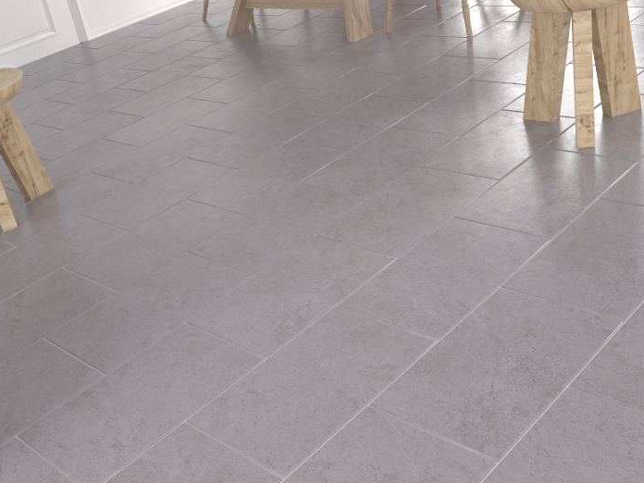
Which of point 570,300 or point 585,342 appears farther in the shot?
point 570,300

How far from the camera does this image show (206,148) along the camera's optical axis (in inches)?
126

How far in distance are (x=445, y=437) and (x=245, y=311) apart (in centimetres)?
69

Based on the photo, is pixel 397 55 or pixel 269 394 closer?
pixel 269 394

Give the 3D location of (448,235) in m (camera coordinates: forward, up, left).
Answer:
(2.27, 0.02, -0.34)

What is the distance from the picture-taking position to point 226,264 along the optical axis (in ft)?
7.67

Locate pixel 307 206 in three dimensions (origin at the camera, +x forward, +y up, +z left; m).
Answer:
(2.58, 0.11, 0.05)

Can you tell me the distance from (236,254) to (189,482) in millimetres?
900

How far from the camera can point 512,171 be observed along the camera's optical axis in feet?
8.39

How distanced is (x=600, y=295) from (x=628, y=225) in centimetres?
33

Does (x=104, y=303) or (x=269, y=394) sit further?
(x=104, y=303)

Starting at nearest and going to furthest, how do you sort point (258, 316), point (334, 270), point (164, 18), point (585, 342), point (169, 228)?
1. point (585, 342)
2. point (258, 316)
3. point (334, 270)
4. point (169, 228)
5. point (164, 18)

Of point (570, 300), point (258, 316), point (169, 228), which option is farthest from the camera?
point (169, 228)

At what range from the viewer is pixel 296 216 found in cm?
253

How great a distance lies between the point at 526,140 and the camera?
2737 millimetres

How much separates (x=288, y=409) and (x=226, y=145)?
1.65m

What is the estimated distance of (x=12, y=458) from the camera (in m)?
1.73

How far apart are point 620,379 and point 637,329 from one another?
0.57ft

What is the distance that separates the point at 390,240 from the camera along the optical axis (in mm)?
2299

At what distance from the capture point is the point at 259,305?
211cm

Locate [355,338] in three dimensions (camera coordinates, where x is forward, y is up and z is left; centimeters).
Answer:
(192, -22, -8)

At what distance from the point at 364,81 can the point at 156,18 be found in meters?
2.60

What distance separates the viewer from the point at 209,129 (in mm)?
3395
